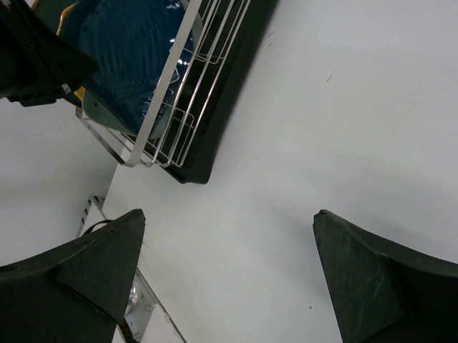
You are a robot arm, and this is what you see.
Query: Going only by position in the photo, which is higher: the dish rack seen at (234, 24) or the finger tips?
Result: The dish rack seen at (234, 24)
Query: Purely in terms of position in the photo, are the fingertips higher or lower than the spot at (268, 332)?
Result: Higher
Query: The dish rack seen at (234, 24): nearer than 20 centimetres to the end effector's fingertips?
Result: No
